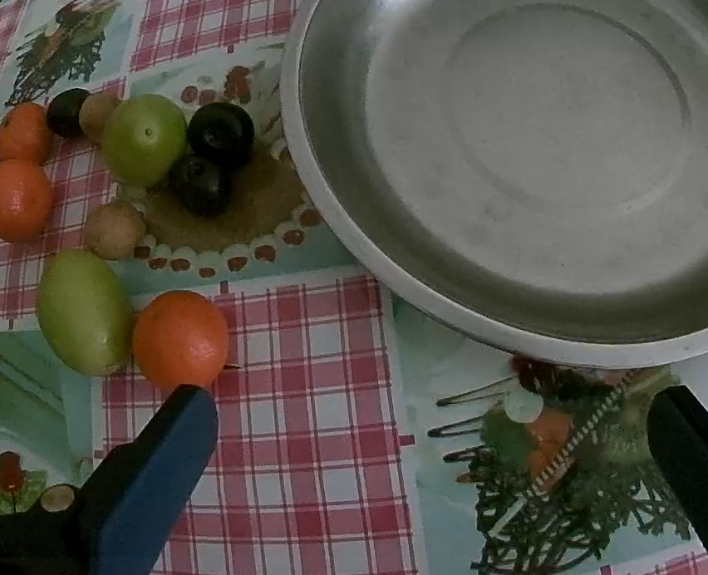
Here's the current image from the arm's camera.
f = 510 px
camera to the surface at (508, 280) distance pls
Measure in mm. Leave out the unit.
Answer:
175
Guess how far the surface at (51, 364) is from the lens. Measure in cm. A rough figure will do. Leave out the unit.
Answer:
20
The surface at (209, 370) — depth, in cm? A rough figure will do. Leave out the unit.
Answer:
17
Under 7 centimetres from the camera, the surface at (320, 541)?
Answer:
No
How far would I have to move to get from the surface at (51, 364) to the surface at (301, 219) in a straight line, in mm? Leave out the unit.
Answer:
134
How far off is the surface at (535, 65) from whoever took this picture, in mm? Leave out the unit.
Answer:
199
